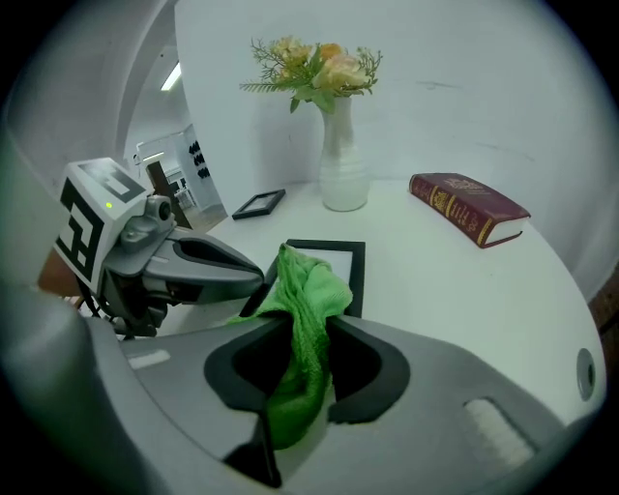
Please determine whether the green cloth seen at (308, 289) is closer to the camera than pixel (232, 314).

yes

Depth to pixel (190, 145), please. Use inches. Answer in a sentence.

As far as I can tell, pixel (190, 145) is 106.0 inches from the camera.

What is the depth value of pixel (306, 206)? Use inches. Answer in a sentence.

The z-distance from the camera to pixel (306, 206) is 13.2 inches.

